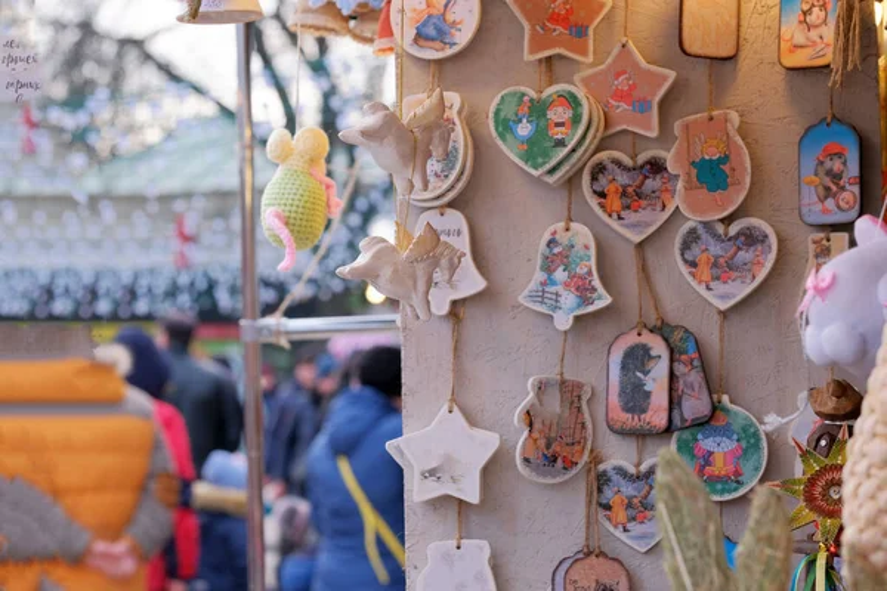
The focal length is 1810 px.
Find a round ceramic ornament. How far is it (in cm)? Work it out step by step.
Location: (725, 451)
Opposite edges: (714, 408), (741, 495)
Span in the image = sqrt((741 - 714)^2 + (495 - 408)^2) = 91 px
True span ≈ 6.3 cm
Distance from the camera = focal length * true span / span in the image = 1810 * 6.3 / 91 = 125.3 cm
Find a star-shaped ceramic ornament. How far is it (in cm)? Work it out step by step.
Location: (445, 457)
Opposite edges: (398, 463), (498, 445)
Span in the image = sqrt((498 - 398)^2 + (463 - 445)^2) = 102 px
True span ≈ 7.4 cm
Distance from the camera = focal length * true span / span in the image = 1810 * 7.4 / 102 = 131.3 cm
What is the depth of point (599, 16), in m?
1.285
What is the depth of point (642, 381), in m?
1.269
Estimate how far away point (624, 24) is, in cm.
128.9
